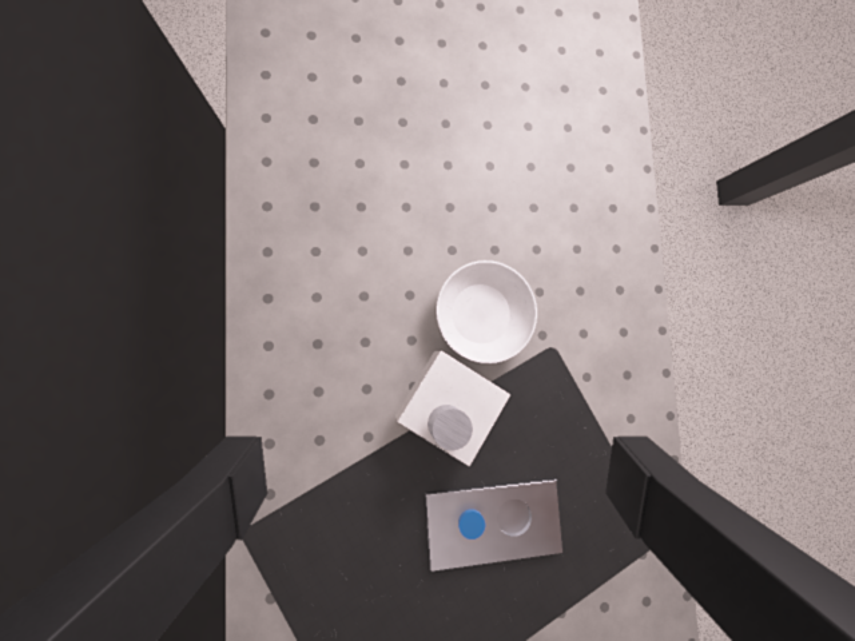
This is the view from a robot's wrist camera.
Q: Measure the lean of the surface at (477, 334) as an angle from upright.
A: About 90 degrees
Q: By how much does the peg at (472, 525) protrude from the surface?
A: About 0.7 centimetres
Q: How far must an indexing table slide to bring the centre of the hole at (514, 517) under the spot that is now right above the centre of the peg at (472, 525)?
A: About 4.9 centimetres
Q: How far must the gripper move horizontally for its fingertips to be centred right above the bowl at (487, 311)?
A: About 13.2 centimetres
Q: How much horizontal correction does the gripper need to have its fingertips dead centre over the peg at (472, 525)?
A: About 16.9 centimetres
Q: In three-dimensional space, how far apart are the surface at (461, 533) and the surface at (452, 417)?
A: About 14.9 centimetres
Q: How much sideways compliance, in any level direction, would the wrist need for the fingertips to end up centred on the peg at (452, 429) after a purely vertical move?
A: About 6.2 centimetres
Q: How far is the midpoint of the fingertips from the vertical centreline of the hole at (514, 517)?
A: About 19.6 centimetres
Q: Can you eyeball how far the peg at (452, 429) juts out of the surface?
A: About 3.5 centimetres
